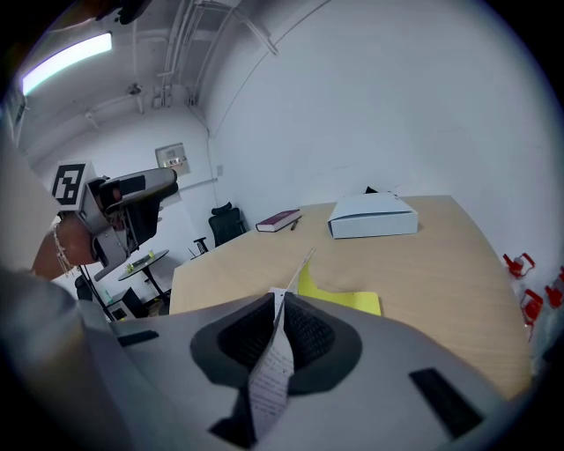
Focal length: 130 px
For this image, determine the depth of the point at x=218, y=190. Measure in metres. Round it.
2.0 m
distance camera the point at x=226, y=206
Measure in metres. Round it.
1.9 m
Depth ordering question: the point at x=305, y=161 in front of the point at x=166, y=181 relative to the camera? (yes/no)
no
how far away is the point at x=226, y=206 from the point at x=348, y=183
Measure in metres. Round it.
1.7 m
